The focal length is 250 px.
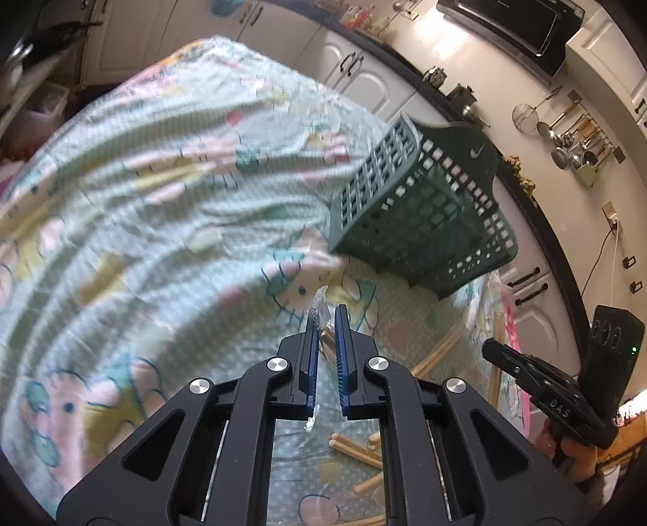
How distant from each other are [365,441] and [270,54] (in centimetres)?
162.1

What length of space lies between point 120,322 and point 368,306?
0.186m

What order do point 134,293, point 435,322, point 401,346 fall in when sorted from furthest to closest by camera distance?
point 435,322, point 401,346, point 134,293

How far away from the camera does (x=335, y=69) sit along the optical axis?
3.254 feet

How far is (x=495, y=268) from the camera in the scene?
232 millimetres

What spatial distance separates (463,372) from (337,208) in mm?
240

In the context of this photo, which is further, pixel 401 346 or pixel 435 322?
pixel 435 322

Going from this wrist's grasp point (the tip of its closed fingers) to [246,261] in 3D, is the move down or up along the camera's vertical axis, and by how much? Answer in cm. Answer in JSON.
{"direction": "up", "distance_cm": 3.3}

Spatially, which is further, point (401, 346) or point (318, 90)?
point (318, 90)

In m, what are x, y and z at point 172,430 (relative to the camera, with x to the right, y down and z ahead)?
(-0.043, 0.049, 0.048)

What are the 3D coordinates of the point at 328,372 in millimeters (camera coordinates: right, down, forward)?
(4, 79, 159)

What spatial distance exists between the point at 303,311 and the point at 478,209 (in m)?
0.239

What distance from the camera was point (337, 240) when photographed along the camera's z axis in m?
0.213

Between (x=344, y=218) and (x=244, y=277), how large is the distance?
0.106 metres

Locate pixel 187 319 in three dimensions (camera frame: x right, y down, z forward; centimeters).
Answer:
(-7.4, 3.3, 11.8)

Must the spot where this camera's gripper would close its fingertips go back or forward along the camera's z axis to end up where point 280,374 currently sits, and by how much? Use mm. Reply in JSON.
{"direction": "back", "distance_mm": 59}

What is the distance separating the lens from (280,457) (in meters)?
0.111

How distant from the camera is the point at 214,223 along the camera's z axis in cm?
16.9

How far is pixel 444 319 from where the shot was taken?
0.270 m

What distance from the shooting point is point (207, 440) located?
0.050 meters

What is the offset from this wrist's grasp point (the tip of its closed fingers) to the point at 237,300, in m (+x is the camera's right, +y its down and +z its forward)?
(-0.051, -0.009, 0.012)

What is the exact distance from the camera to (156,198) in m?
0.149

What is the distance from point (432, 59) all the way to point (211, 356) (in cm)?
176.8

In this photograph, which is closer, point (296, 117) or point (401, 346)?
point (401, 346)

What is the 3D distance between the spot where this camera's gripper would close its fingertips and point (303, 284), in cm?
5.7

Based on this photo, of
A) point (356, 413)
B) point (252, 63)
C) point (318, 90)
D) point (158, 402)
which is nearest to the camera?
point (356, 413)

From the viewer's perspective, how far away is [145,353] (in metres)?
0.098
